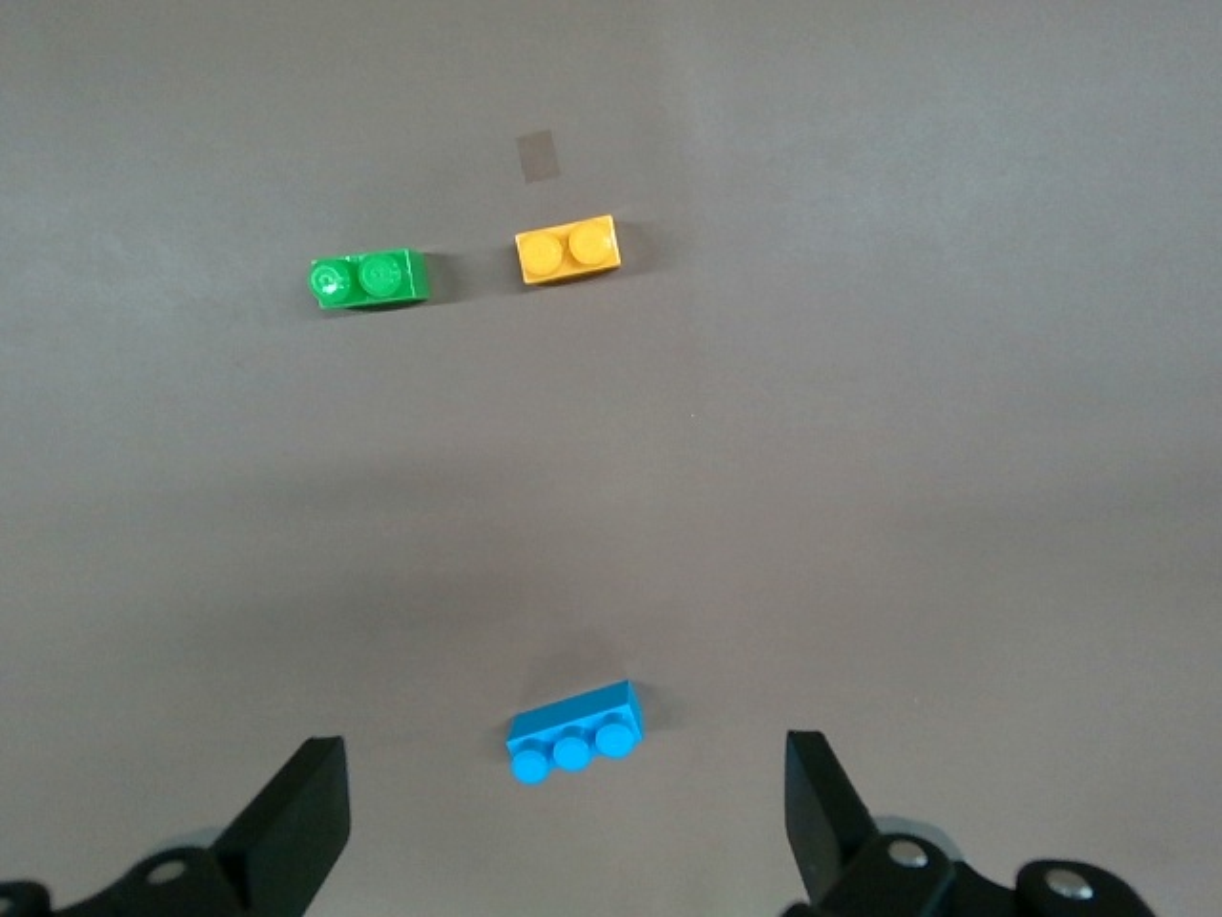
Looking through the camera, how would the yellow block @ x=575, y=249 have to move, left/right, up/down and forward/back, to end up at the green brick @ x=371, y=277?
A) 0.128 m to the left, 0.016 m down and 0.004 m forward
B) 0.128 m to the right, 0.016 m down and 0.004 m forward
A
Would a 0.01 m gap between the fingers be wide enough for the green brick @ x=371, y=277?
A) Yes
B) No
B
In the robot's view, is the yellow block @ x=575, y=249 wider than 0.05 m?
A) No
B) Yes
A
